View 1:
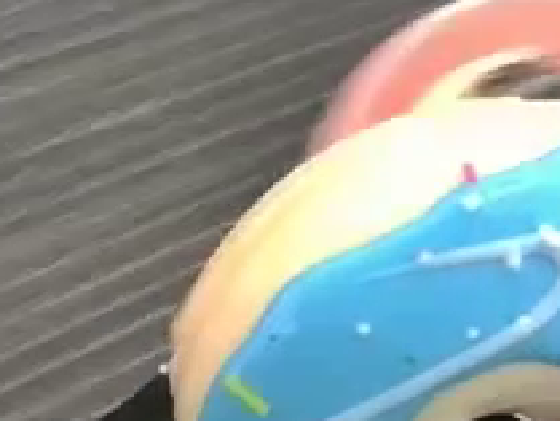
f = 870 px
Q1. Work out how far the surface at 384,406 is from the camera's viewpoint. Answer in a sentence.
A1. The depth at the surface at 384,406 is 82 mm.

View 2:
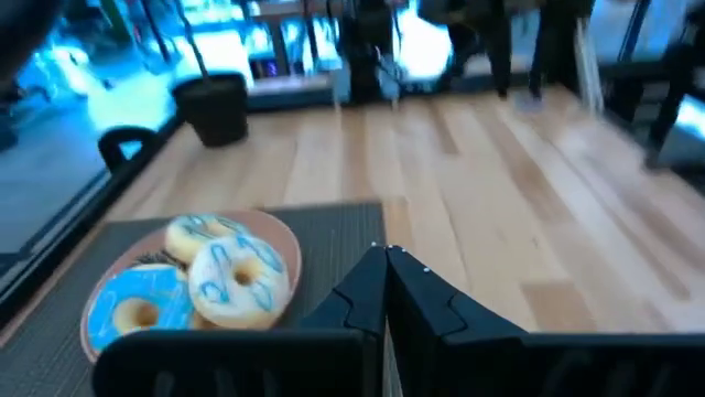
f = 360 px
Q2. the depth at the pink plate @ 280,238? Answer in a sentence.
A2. The picture puts the pink plate @ 280,238 at a depth of 371 mm.

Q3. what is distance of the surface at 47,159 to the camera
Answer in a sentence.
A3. The surface at 47,159 is at a depth of 2620 mm.

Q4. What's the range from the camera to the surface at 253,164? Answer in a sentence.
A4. From the viewpoint of this photo, the surface at 253,164 is 540 mm away.

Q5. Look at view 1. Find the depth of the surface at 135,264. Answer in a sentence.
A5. Measured from the camera, the surface at 135,264 is 210 mm away.

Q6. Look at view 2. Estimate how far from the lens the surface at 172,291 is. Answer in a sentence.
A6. Along the camera's viewing axis, the surface at 172,291 is 284 mm out.

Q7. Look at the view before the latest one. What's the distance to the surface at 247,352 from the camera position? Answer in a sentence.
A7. Along the camera's viewing axis, the surface at 247,352 is 80 mm out.

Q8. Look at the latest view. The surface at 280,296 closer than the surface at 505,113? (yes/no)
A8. yes

